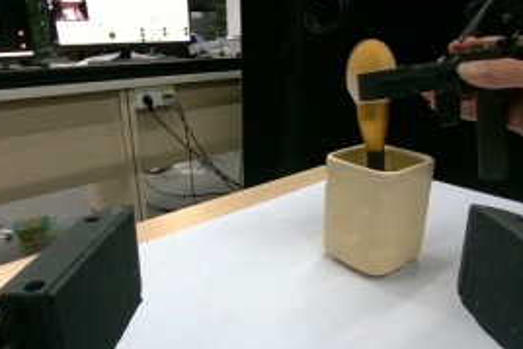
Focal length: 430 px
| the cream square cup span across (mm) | 97 |
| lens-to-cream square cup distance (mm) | 378 |
